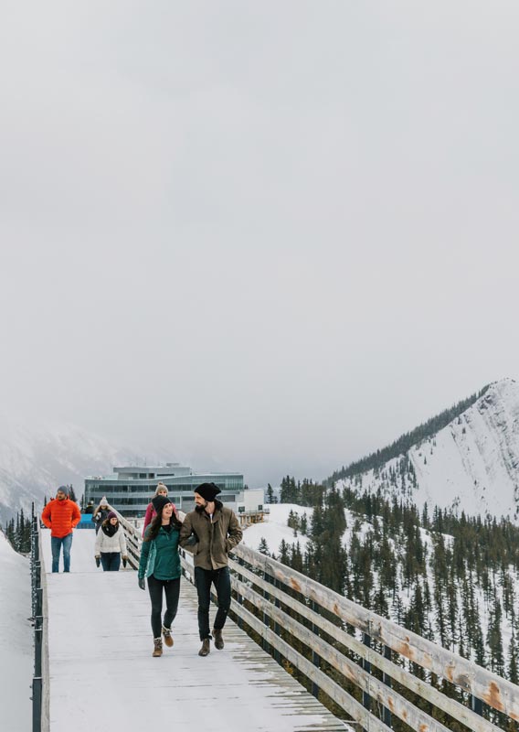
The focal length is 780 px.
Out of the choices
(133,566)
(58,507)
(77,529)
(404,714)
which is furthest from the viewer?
(77,529)

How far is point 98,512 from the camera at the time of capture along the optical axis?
21594mm

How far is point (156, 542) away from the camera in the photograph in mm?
10742

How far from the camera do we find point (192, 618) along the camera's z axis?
13.6 meters

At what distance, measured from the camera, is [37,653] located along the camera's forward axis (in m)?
11.0

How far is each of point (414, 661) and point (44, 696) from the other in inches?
169

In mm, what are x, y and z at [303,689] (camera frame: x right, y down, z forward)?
(525, 3825, 9289)

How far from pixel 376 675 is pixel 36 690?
416 cm

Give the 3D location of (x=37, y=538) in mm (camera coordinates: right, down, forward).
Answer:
(-7036, 5469, 24906)

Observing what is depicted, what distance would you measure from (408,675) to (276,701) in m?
2.69

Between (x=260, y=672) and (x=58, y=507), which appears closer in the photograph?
(x=260, y=672)

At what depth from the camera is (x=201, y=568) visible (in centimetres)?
1069

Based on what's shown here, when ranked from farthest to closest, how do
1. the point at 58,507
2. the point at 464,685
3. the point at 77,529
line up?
the point at 77,529, the point at 58,507, the point at 464,685

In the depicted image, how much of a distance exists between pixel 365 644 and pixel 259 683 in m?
2.35

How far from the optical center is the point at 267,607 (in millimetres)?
11383

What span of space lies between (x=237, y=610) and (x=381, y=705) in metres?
6.01

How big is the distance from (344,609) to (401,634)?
154 cm

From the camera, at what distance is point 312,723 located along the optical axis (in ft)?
26.5

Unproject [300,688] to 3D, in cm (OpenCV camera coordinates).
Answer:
(48, 384, 935)

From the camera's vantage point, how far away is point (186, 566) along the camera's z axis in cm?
1719

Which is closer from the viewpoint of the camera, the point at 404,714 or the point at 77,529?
the point at 404,714

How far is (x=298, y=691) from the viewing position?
30.3 ft

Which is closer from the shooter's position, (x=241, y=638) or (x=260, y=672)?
(x=260, y=672)
